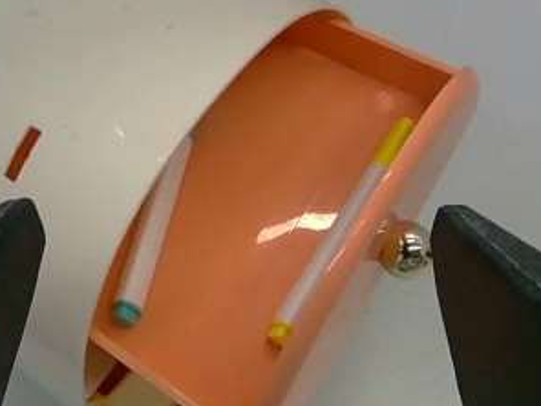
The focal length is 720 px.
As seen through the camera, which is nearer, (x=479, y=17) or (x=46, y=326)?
(x=46, y=326)

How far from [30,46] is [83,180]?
0.222 feet

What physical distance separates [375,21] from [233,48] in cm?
36.6

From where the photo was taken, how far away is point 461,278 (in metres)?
0.131

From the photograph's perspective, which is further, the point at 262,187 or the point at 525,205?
the point at 525,205

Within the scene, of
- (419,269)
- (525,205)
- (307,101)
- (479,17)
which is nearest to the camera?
(419,269)

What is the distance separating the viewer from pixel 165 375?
0.284 meters

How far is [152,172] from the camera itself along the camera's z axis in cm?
25.8

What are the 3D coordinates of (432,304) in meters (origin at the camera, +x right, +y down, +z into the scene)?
(0.108, 0.067, 0.488)

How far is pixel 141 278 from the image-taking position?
0.299 metres

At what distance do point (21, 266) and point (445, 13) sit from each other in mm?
545

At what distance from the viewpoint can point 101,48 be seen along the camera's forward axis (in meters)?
0.284

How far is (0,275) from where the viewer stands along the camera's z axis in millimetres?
130

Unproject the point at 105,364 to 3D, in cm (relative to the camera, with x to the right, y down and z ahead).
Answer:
(-6.6, 6.4, 29.1)

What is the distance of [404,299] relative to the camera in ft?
1.609

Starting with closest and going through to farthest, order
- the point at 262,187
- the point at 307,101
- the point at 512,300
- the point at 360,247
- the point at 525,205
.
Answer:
1. the point at 512,300
2. the point at 360,247
3. the point at 262,187
4. the point at 307,101
5. the point at 525,205

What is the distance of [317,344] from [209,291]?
2.65 inches

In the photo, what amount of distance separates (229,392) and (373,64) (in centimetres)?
17.0

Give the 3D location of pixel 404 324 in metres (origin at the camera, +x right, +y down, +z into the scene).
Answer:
(0.088, 0.079, 0.482)

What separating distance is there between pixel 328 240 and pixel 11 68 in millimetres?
150

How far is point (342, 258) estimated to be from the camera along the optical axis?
0.249m

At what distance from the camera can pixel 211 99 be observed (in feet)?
0.870

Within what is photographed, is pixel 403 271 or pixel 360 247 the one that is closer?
pixel 360 247
